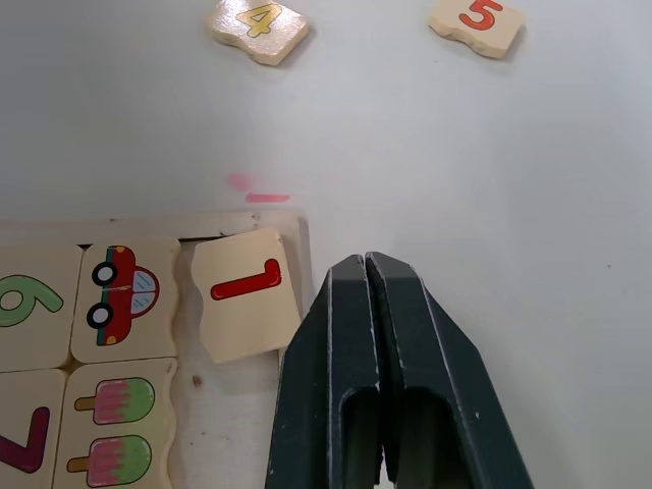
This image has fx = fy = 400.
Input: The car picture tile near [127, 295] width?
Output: 29 mm
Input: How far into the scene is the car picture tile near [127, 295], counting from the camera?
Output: 115 mm
